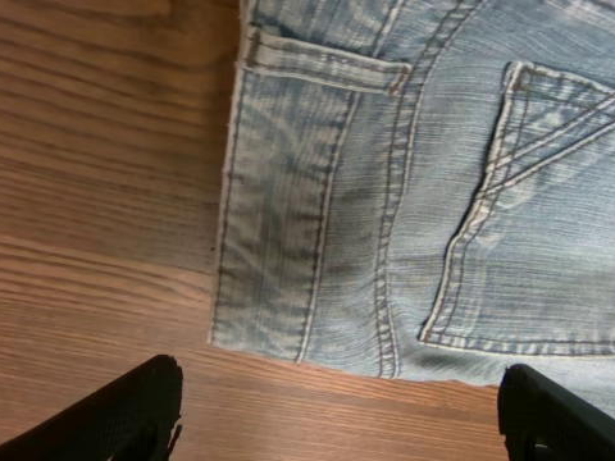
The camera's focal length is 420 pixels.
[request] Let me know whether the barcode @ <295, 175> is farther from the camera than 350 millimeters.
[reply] I can't spot any barcode.
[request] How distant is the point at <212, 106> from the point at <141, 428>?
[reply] around 131 millimeters
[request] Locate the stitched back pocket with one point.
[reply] <574, 231>
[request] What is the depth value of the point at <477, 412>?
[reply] around 274 millimeters
